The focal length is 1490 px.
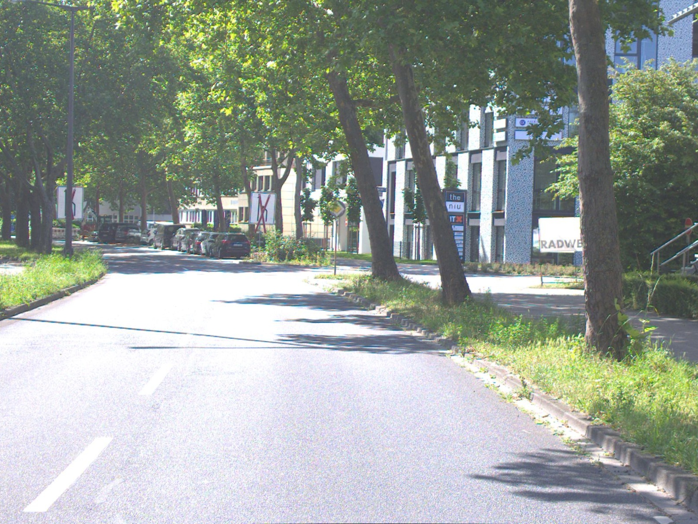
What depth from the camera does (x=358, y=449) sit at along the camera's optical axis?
11104mm

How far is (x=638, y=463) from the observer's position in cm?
1017

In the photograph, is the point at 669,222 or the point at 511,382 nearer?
the point at 511,382

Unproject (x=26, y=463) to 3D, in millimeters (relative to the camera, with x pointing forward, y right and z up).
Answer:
(10078, -2164, -1345)

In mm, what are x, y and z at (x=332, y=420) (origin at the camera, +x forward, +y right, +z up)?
(12688, -139, -1333)

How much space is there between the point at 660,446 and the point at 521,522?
6.47 ft

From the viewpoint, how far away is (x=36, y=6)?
6676 centimetres

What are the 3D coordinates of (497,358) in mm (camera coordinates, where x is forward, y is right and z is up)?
(18200, 1818, -1166)

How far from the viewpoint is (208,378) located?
15933 mm

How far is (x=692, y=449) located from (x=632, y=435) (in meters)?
1.10

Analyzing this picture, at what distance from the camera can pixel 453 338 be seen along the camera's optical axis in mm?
21882

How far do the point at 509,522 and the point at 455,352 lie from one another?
11.7 m

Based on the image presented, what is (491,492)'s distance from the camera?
9.32 meters

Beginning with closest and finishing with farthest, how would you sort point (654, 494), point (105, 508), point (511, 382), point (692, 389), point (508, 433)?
point (105, 508) < point (654, 494) < point (508, 433) < point (692, 389) < point (511, 382)

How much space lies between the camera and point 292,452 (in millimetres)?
10978

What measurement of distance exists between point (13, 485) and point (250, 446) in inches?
87.2

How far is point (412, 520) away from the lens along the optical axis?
848cm

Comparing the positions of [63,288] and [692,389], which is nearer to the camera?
[692,389]

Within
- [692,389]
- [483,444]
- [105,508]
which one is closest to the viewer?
[105,508]

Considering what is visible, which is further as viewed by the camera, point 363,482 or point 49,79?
point 49,79

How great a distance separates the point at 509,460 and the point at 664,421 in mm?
1567

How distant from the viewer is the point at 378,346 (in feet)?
69.8

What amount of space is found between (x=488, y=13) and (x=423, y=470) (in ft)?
59.7
